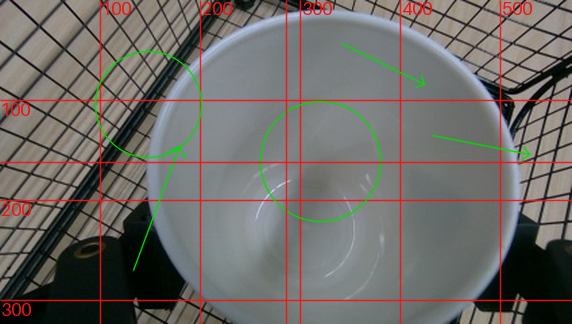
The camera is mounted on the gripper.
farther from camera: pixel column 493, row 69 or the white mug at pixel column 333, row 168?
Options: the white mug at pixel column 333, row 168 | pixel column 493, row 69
pixel column 493, row 69
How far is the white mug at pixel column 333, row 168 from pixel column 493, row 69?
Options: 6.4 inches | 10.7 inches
6.4 inches
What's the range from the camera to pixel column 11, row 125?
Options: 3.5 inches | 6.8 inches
6.8 inches
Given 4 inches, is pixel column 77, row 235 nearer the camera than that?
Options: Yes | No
No
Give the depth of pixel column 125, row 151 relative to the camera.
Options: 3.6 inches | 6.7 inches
6.7 inches
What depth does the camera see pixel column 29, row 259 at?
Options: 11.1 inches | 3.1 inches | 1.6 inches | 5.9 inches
5.9 inches
